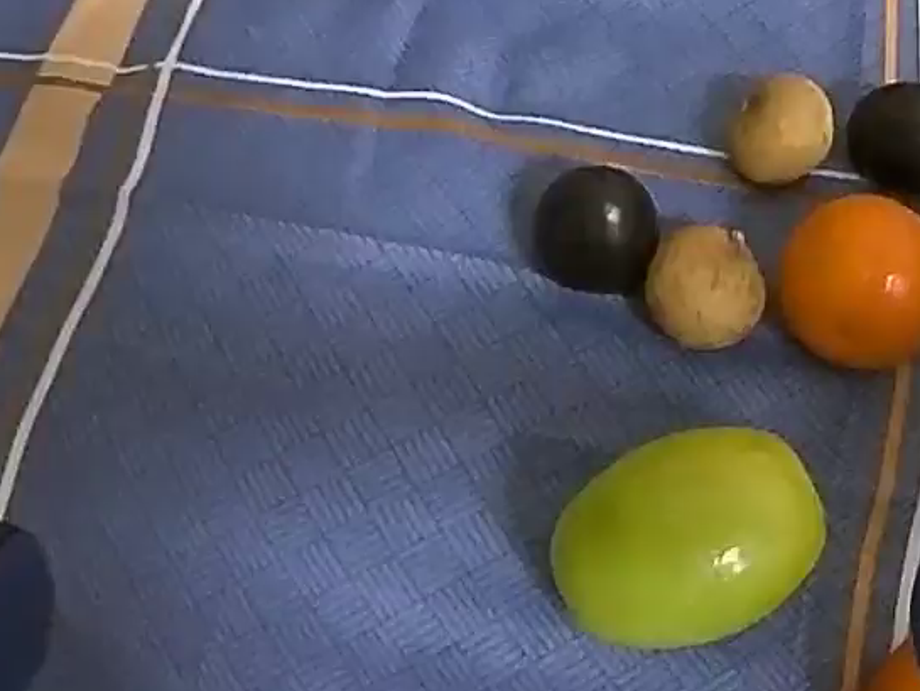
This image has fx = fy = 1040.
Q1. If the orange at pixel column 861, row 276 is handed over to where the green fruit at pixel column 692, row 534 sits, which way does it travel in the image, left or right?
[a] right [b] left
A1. b

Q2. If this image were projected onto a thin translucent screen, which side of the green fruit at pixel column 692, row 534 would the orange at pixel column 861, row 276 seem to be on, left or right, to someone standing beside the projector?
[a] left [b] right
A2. b

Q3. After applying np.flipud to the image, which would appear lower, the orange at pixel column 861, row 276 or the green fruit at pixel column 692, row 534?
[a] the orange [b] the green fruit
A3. a

